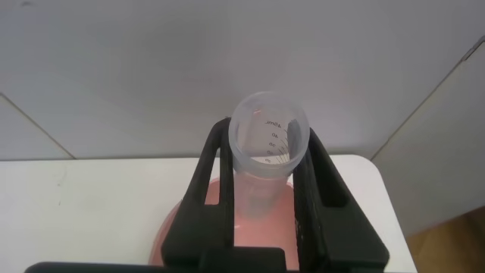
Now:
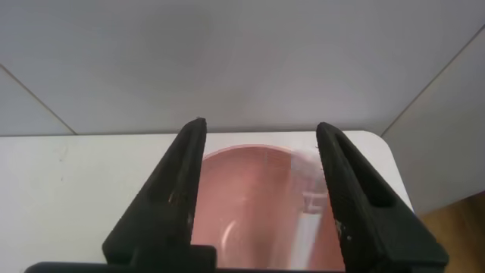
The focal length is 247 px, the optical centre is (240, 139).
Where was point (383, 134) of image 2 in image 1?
[372, 158]
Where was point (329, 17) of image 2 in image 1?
[316, 55]
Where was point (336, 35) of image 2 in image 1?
[323, 69]
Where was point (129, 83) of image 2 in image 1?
[127, 111]
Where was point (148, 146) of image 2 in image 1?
[145, 170]
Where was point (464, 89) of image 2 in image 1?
[447, 116]
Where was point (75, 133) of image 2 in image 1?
[73, 157]
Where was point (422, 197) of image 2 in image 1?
[417, 216]
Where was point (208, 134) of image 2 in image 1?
hidden
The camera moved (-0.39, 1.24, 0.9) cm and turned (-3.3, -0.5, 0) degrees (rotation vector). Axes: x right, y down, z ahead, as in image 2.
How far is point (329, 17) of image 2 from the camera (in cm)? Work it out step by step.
Match in image 1: (316, 55)
Lens distortion: small
Corrected for the turn = (316, 55) rotated by (3.3, 0.5, 0) degrees = (320, 39)
Parallax in y = 39 - 17 = 22 px
Pixels from centre = 39 - 139 = -100 px
Depth = (focal length * move down - pixels from centre * move ahead) / parallax = (247 * 1.24 - (-100) * 0.9) / 22 = (306.28 - (-90)) / 22 = 396.28 / 22 = 18.0 cm
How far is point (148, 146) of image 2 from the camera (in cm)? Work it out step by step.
Match in image 1: (145, 170)
Lens distortion: small
Corrected for the turn = (145, 170) rotated by (3.3, 0.5, 0) degrees = (148, 156)
Parallax in y = 156 - 146 = 10 px
Pixels from centre = 156 - 139 = 17 px
Depth = (focal length * move down - pixels from centre * move ahead) / parallax = (247 * 1.24 - 17 * 0.9) / 10 = (306.28 - 15.3) / 10 = 290.98 / 10 = 29.1 cm
